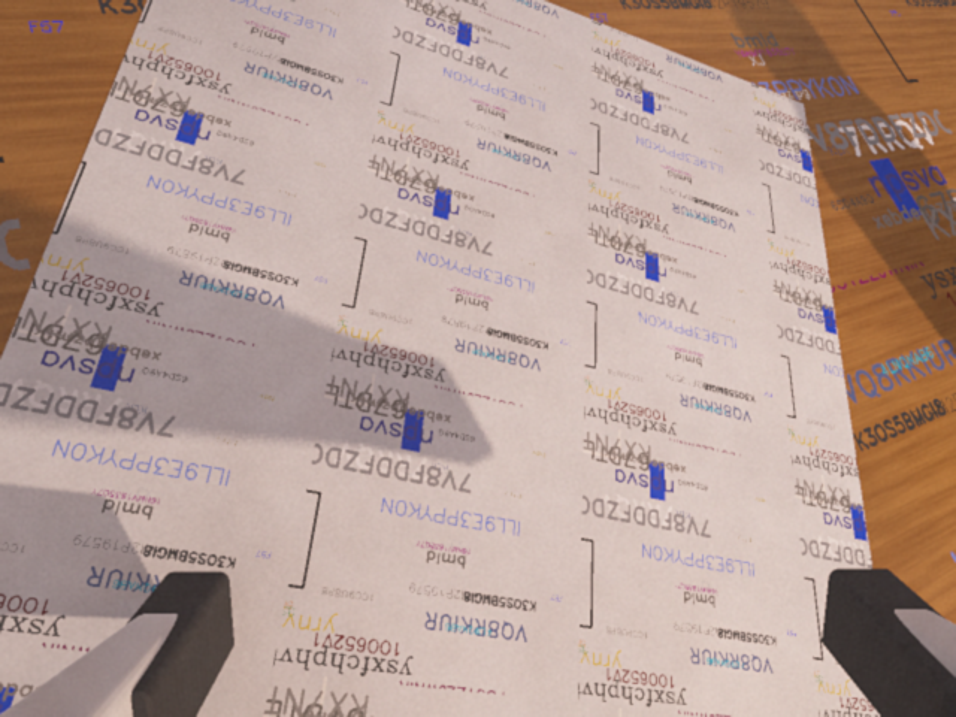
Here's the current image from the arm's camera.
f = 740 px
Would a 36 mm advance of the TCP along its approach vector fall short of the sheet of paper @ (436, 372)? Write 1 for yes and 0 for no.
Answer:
1
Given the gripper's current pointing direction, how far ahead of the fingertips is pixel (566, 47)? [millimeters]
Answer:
135 mm
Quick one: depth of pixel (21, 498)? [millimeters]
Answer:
133 mm
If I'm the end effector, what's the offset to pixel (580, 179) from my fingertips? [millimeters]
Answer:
right 22 mm, up 74 mm, forward 105 mm
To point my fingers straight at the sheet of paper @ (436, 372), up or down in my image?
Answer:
up
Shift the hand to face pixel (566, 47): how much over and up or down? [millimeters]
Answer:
right 21 mm, up 116 mm
